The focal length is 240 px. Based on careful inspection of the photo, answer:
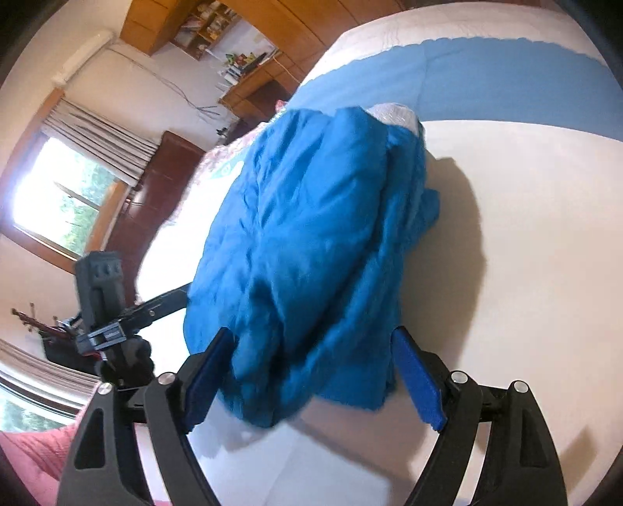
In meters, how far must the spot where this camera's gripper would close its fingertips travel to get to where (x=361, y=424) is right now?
0.102

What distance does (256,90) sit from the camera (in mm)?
2066

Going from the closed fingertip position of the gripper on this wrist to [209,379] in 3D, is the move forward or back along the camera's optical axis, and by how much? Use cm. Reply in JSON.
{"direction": "back", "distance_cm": 4.5}

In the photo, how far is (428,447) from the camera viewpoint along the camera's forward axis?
0.116m

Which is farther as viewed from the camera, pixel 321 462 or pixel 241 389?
pixel 321 462

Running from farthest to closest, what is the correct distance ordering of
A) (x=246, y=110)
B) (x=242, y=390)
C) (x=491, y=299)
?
(x=246, y=110), (x=491, y=299), (x=242, y=390)

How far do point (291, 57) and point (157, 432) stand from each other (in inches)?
95.86

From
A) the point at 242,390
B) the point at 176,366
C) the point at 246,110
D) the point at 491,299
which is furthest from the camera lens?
the point at 246,110

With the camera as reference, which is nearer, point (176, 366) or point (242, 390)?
point (242, 390)

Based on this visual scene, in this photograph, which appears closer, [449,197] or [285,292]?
[285,292]

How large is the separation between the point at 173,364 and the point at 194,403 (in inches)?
15.89

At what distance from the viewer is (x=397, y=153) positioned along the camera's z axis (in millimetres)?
138

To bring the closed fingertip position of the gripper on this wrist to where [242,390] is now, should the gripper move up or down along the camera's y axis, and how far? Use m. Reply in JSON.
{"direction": "down", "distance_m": 0.028}

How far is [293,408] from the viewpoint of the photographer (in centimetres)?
11.1

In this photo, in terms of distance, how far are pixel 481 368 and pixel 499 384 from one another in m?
0.020

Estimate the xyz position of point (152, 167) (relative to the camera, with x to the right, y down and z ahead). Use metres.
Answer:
(-1.555, -0.931, 1.826)

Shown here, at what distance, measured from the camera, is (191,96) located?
6.588ft

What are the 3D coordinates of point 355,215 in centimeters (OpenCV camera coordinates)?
(2.3, -2.4, 11.9)

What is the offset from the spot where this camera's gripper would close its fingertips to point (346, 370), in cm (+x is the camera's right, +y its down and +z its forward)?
(2.1, 3.1, 1.0)

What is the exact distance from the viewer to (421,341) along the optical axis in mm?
156

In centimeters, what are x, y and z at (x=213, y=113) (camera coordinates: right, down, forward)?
(-115.0, -176.1, 225.1)

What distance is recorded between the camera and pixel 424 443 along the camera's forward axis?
4.70 inches

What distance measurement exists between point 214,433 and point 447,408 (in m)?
0.301

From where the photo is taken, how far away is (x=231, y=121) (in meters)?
2.411

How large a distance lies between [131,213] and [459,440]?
8.177 feet

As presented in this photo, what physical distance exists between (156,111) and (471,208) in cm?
286.6

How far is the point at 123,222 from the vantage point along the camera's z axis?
1.709 meters
